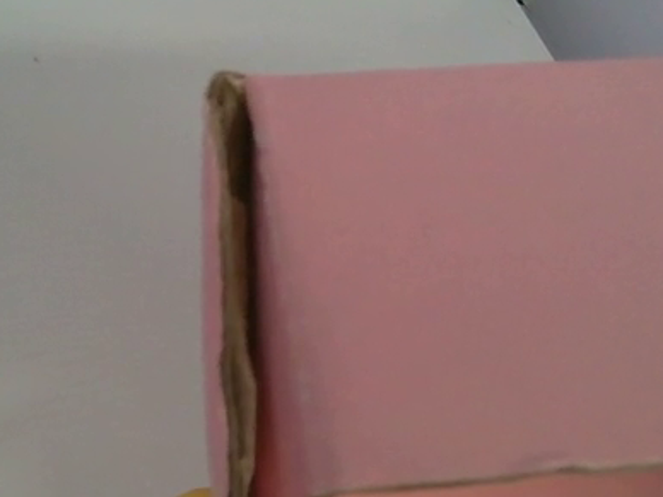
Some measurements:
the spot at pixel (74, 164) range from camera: 295 millimeters
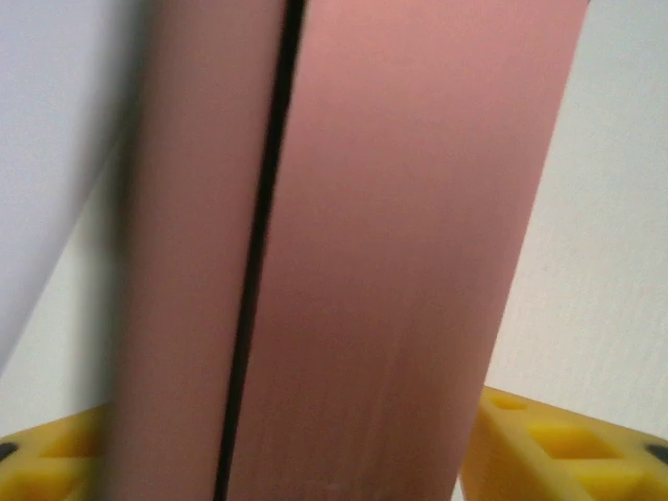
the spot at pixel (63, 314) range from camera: 387 millimeters
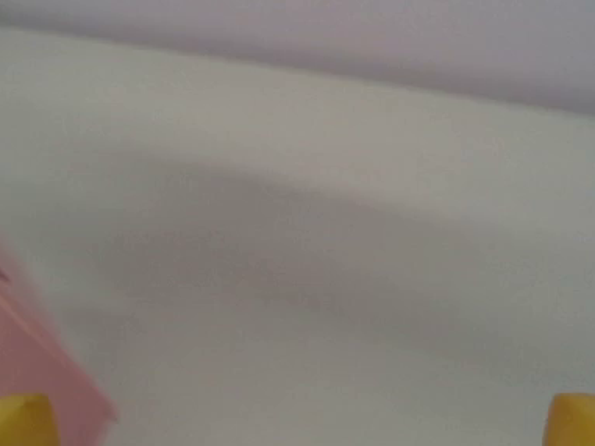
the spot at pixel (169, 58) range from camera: 680 millimeters
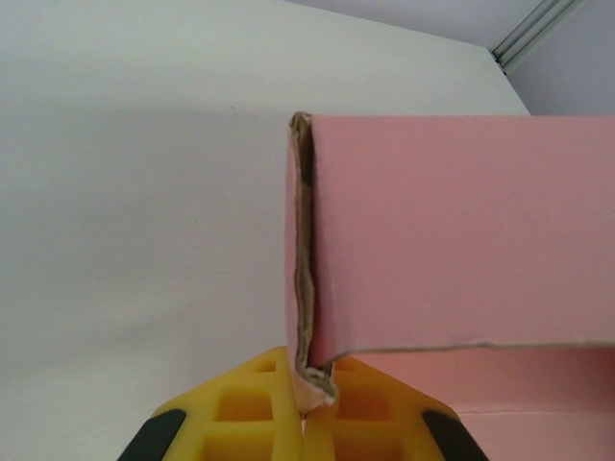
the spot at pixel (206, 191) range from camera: 279 millimeters
